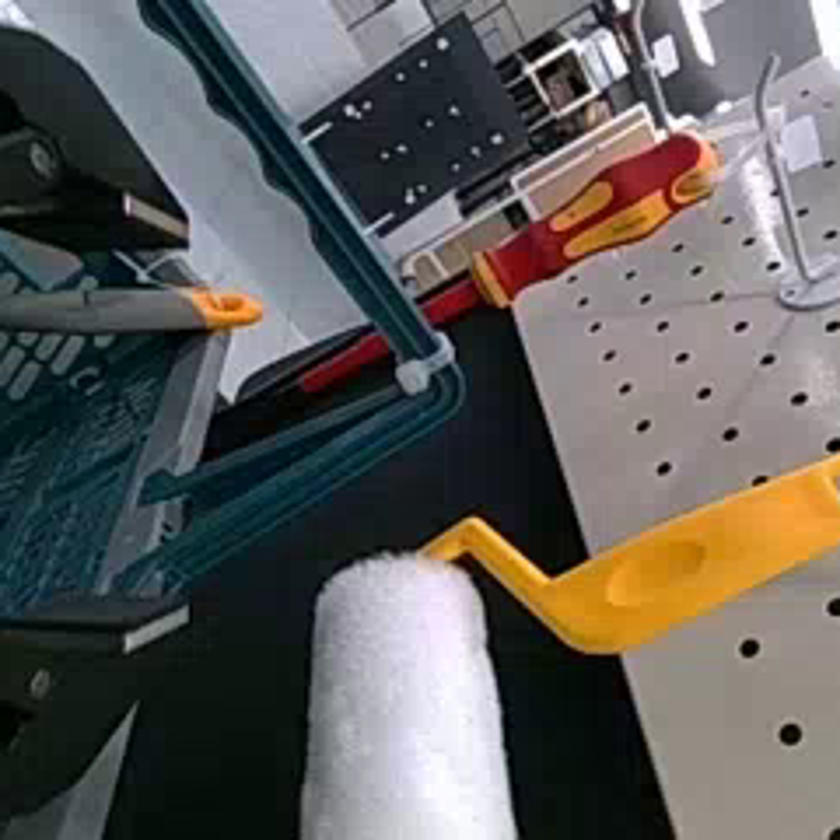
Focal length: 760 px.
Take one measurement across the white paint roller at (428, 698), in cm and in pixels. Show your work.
Real size ≈ 4.0 cm
Opposite edges: (313, 698), (495, 698)
Size in pixels = 495 - 313 = 182 px
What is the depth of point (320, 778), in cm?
15.1
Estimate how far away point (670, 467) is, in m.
0.305
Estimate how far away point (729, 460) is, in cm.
28.8
